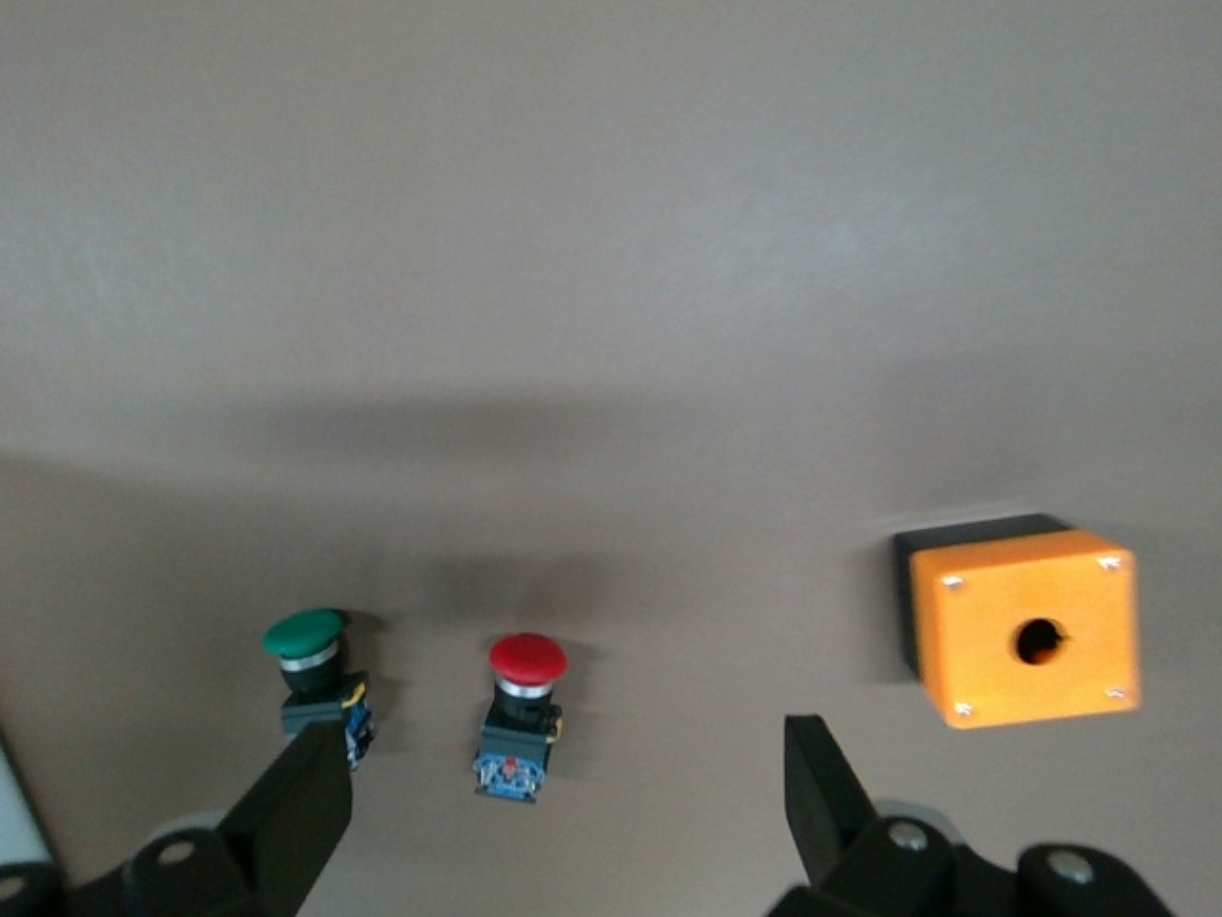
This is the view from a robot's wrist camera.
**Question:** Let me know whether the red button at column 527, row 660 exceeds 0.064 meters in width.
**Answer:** Nope

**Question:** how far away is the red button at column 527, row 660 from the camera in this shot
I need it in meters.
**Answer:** About 0.361 meters

